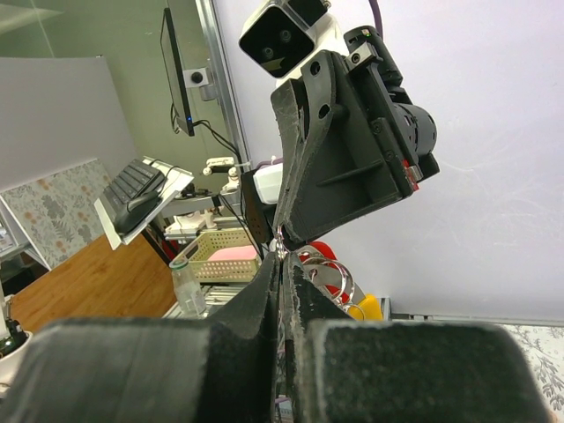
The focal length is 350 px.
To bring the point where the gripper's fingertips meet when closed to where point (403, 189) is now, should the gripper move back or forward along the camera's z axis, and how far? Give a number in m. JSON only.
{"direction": "forward", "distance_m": 0.048}

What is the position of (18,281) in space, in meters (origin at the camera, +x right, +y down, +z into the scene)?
(-1.598, 0.395, 2.039)

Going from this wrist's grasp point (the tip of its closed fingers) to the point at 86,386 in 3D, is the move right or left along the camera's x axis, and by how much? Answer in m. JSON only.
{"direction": "left", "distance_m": 0.017}

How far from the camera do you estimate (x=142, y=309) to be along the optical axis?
7.207ft

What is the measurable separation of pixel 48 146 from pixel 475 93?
2241mm

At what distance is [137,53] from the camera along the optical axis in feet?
7.749

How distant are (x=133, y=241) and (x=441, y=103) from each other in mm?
2145

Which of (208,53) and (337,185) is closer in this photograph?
(337,185)

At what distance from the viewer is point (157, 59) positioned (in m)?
2.342

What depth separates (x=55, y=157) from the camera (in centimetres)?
204.3

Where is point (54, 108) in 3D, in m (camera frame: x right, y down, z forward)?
(-1.412, -0.652, 2.085)

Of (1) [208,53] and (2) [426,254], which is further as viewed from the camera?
(2) [426,254]

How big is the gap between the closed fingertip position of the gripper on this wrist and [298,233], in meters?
0.016

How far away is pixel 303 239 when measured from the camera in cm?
16.0

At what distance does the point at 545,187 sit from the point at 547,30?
267mm

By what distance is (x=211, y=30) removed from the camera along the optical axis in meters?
0.686

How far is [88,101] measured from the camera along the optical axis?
232.7 cm

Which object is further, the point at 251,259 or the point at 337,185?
the point at 251,259

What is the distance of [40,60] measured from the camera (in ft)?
6.727

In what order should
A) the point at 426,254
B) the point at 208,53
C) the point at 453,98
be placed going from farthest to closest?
the point at 426,254 → the point at 208,53 → the point at 453,98

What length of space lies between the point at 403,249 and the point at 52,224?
196.7 centimetres

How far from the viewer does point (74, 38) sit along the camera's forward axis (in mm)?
2452

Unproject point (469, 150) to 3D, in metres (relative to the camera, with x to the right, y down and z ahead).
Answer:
(0.350, -0.124, 0.650)

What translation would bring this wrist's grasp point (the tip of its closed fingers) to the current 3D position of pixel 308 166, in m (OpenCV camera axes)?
(0.013, -0.044, 0.029)

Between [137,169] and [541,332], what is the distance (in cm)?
93.0

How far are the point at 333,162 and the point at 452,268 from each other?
67.2cm

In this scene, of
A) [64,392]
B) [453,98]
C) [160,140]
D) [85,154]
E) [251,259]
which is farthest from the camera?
[160,140]
